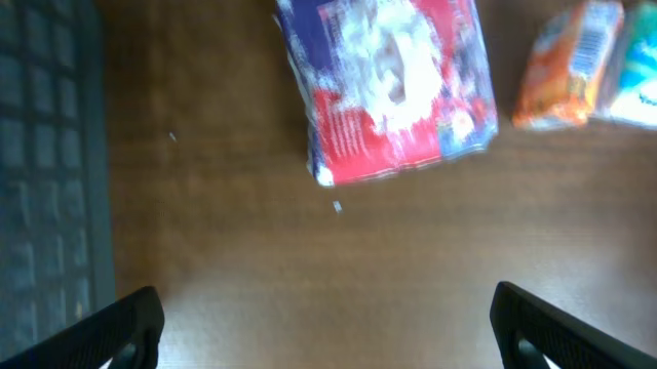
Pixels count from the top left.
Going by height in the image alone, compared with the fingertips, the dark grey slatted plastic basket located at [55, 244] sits higher.
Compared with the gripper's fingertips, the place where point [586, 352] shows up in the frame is lower.
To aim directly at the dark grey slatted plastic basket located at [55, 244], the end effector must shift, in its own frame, down.
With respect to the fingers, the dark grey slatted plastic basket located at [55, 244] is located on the left.
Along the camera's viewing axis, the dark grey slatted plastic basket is 22.1 centimeters out.
